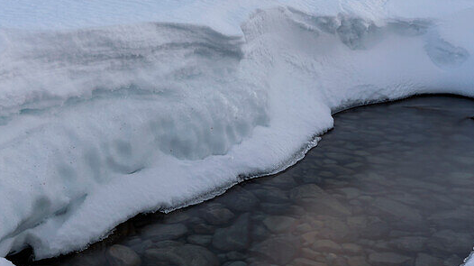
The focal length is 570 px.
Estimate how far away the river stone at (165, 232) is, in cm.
443.0
